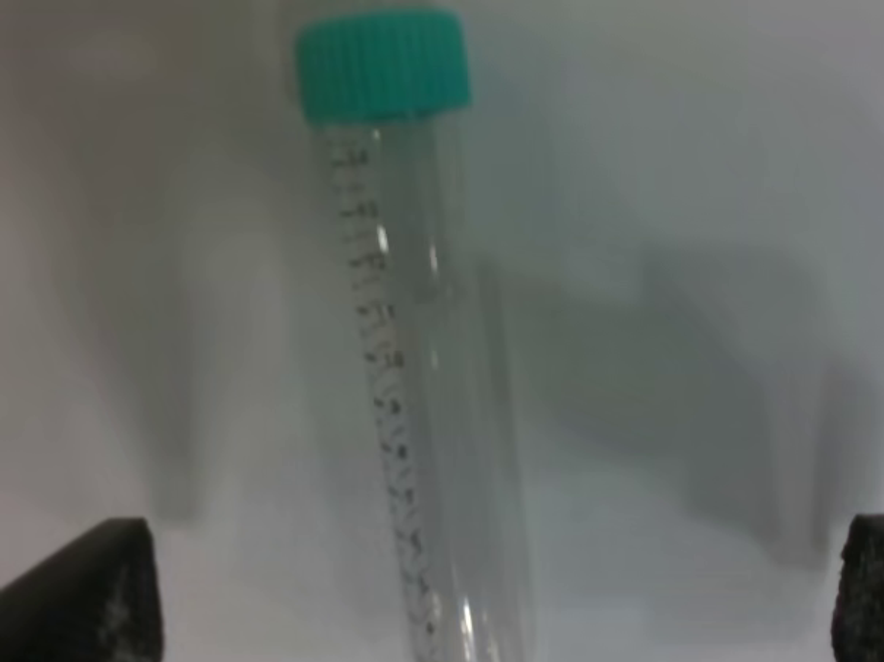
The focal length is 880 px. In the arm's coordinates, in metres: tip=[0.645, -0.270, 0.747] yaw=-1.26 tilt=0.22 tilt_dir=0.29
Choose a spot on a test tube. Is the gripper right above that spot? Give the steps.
Test tube: pixel (417, 367)
Where the gripper would land: (493, 528)
Gap right in the picture ≈ -0.012 m
Gap up in the picture ≈ 0.026 m
Picture right, in the arm's axes = (cos(yaw), sin(yaw)) = (cos(-1.26), sin(-1.26)) = (0.306, -0.952)
Picture up, in the arm's axes = (-sin(yaw), cos(yaw)) = (0.952, 0.306)
Move = gap right × picture right + gap up × picture up = -0.012 × (0.306, -0.952) + 0.026 × (0.952, 0.306) = (0.021, 0.019) m
New position = tip + move = (0.645, -0.270) + (0.021, 0.019) = (0.666, -0.251) m
Distance to move = √(0.021² + 0.019²) = 0.028 m
Lined up (within 0.02 m)? 0.028 ≥ 0.02, so no
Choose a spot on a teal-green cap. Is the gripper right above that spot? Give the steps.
Teal-green cap: pixel (383, 66)
Where the gripper would land: (493, 528)
Gap right in the picture ≈ -0.015 m
Gap up in the picture ≈ 0.069 m
Picture right, in the arm's axes = (cos(yaw), sin(yaw)) = (cos(-1.26), sin(-1.26)) = (0.306, -0.952)
Picture up, in the arm's axes = (-sin(yaw), cos(yaw)) = (0.952, 0.306)
Move = gap right × picture right + gap up × picture up = -0.015 × (0.306, -0.952) + 0.069 × (0.952, 0.306) = (0.061, 0.035) m
New position = tip + move = (0.645, -0.270) + (0.061, 0.035) = (0.706, -0.235) m
Distance to move = √(0.061² + 0.035²) = 0.070 m
Lined up (within 0.02 m)? 0.070 ≥ 0.02, so no
